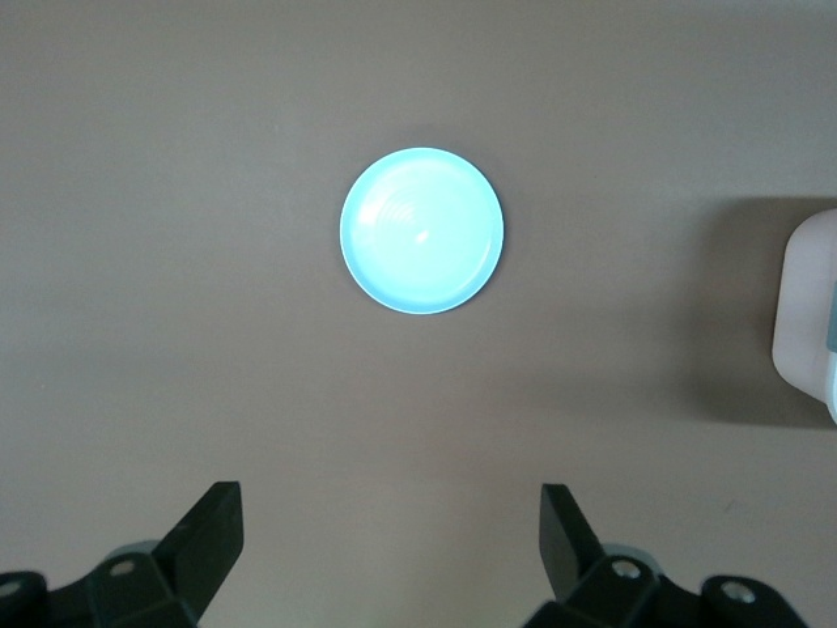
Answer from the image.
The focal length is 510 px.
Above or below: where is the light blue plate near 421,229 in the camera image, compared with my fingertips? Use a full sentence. In the camera image, the light blue plate near 421,229 is above the fingertips.
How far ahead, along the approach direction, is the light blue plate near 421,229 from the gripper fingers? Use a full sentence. The along-axis distance from the fingertips to the light blue plate near 421,229 works out to 43.0 cm.
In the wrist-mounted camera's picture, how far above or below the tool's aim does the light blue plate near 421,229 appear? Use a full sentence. According to the wrist camera, the light blue plate near 421,229 sits relative to the claw's center line at 12.8 cm up.
